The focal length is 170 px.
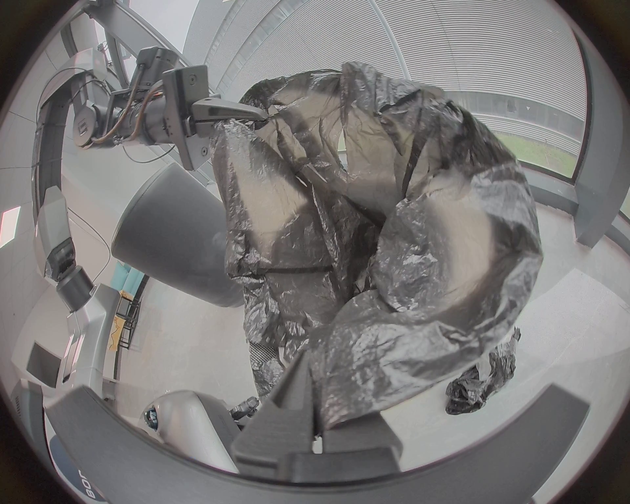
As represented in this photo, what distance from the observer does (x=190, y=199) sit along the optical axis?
36.1 cm

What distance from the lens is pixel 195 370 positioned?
53.9 cm

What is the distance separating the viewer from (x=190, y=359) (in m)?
0.587

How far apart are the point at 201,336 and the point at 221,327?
0.556 feet

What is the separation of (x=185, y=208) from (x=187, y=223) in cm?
3.8

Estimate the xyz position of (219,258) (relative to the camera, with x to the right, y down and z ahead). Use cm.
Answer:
(-26.3, 1.5, 43.7)

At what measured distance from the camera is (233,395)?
0.396 metres

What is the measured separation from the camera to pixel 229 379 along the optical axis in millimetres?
436

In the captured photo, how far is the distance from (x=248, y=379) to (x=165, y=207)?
0.507 metres

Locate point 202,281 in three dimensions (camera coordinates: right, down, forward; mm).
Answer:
(-320, 83, 429)

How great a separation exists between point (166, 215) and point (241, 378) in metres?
0.495

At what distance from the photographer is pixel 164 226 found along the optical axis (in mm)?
322

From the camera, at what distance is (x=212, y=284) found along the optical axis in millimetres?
453

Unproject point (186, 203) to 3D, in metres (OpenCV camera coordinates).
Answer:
(-0.319, -0.123, 0.356)

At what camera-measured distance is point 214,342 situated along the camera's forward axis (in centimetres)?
55.7

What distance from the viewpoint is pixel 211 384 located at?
458 mm
